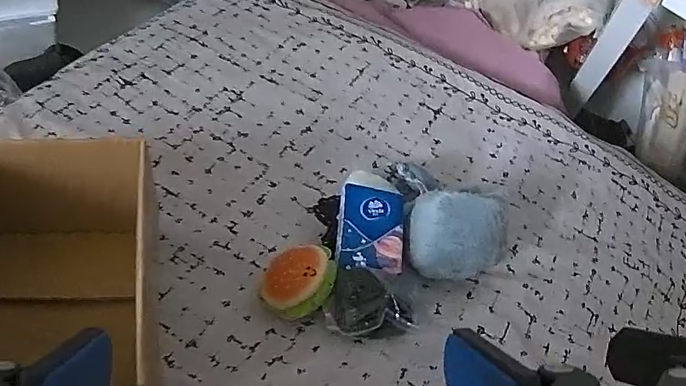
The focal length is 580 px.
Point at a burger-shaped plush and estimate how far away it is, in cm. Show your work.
Location: (298, 281)
Endpoints: (287, 319), (308, 244)
Apparent span = √((308 − 287)² + (319 − 244)²) = 78 px
Physical span ≈ 5.7 cm
Depth = focal length × physical span / apparent span = 580 × 5.7 / 78 = 42.4 cm
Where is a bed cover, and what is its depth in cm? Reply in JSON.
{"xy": [255, 100], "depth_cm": 58.2}
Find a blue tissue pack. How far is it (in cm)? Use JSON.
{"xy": [369, 227], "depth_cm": 43.5}
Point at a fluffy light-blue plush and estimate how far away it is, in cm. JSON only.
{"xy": [456, 235], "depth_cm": 40.8}
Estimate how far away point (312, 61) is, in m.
0.640
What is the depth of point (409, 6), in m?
0.865
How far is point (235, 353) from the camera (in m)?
0.386
